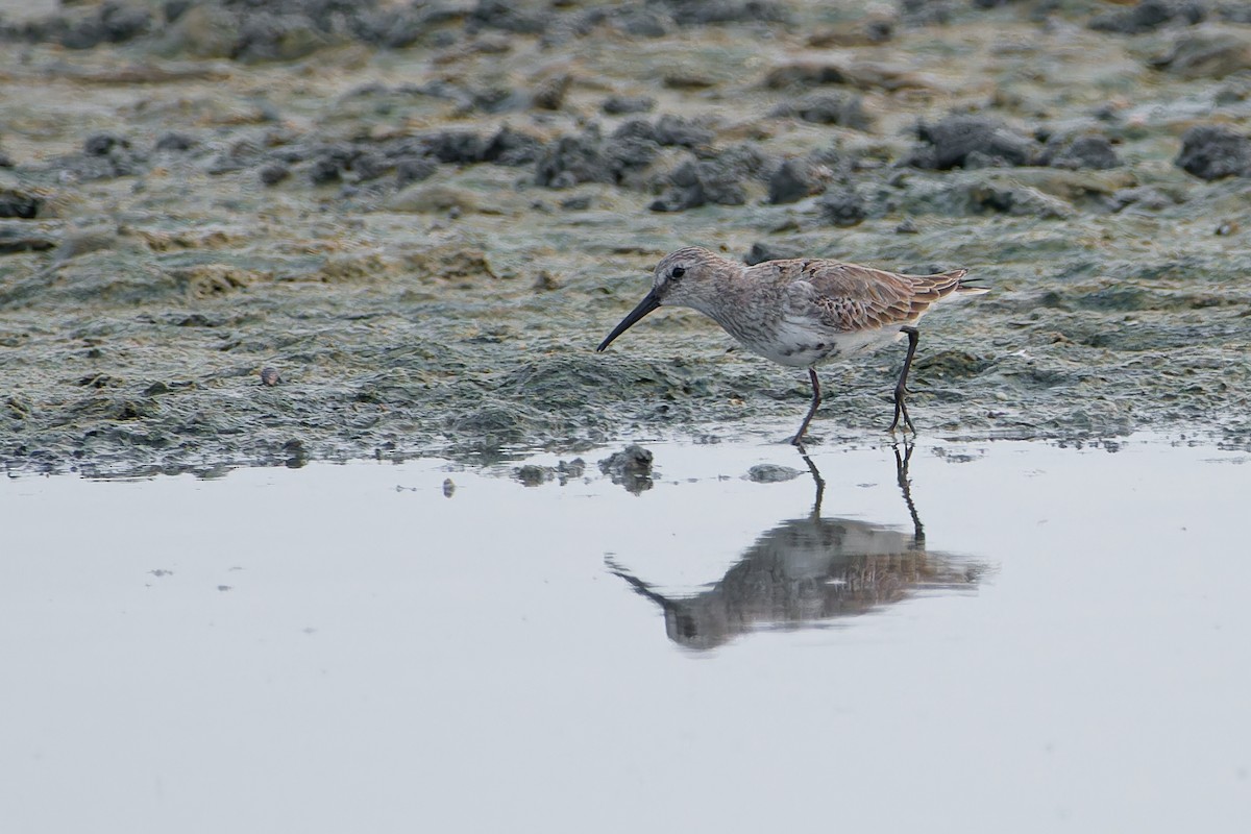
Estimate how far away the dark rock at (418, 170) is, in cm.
1339.1
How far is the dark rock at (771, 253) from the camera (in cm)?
1068.0
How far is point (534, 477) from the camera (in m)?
7.621
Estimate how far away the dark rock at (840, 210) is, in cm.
1176.6
